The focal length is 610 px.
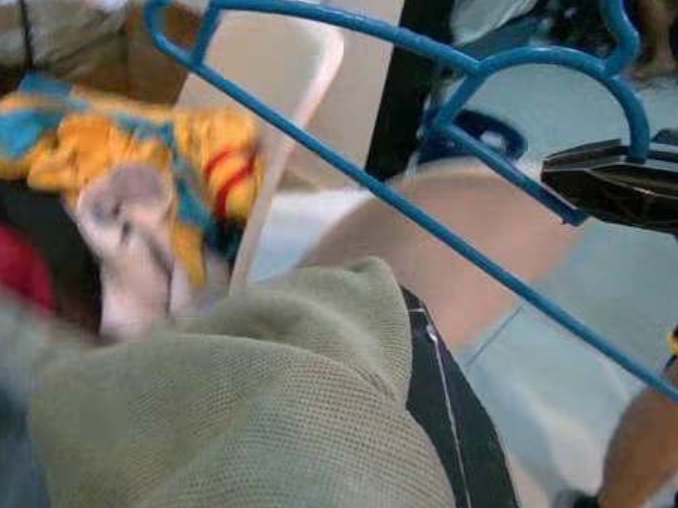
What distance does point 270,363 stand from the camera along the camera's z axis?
0.08m

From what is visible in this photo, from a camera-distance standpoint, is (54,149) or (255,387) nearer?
(255,387)

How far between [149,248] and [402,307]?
45.3cm

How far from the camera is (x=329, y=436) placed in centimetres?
6.4

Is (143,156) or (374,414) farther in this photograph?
(143,156)

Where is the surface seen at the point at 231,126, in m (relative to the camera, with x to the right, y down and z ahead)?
(-0.108, -0.128, 0.606)

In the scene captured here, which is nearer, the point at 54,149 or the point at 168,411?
the point at 168,411

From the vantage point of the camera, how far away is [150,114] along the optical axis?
2.067 ft

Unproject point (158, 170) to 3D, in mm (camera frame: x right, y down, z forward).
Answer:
(-169, -79, 564)

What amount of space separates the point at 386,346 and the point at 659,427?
97.4 centimetres

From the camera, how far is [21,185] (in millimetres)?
534

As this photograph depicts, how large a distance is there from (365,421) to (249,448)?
0.041 feet

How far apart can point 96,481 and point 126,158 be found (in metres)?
0.52

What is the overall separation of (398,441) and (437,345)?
2.8 centimetres

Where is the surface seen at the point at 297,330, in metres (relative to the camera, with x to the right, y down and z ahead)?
(-0.006, 0.011, 0.090)

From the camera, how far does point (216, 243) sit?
57.3 centimetres

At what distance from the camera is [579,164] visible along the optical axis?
26.7 centimetres

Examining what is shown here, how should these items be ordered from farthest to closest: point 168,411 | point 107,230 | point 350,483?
point 107,230 → point 168,411 → point 350,483

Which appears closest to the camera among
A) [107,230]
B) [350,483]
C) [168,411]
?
[350,483]

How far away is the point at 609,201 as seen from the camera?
0.26 metres

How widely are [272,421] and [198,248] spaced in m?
0.51

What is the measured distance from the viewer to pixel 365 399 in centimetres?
7.0

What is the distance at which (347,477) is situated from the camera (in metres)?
0.06
